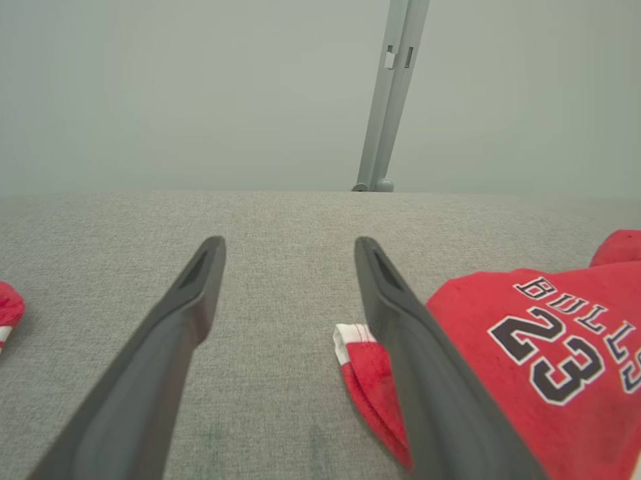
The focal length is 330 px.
### How far is pixel (213, 187) away from pixel (503, 307)? (Unit: centimetres) Round it. Just the number.
60

### What is the depth value of the garment seen at (553, 353)? (Unit: centimetres) Round it. Just the number.
14

